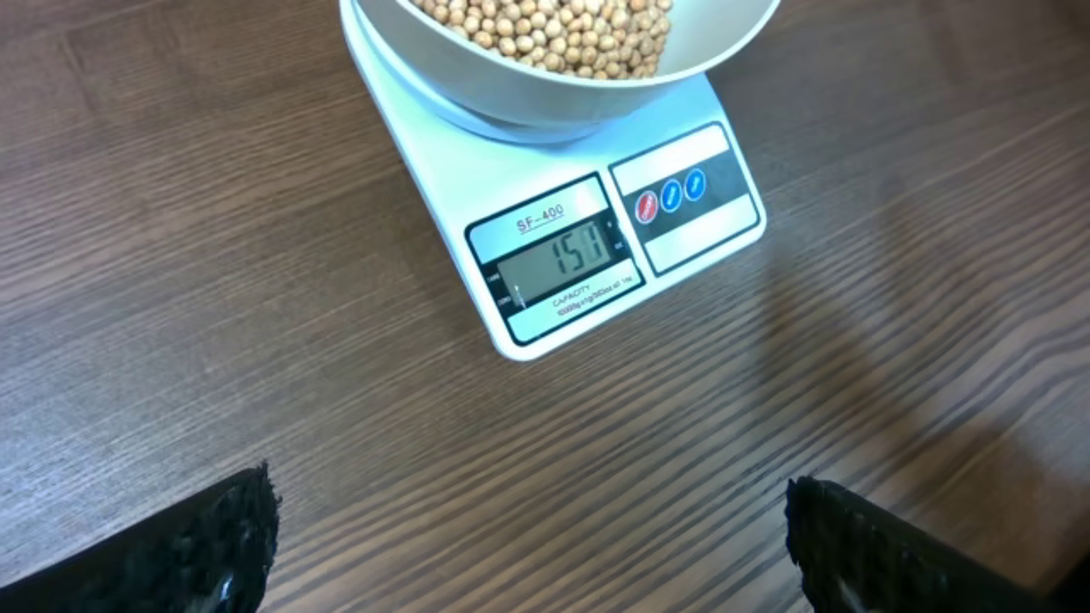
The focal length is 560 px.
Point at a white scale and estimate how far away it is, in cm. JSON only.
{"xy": [585, 220], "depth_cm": 24.4}
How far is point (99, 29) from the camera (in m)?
0.222
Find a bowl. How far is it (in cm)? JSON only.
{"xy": [528, 96], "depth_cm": 17.1}
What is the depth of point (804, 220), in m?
0.300
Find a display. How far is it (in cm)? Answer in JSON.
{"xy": [562, 257], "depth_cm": 24.1}
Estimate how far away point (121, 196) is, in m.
0.215
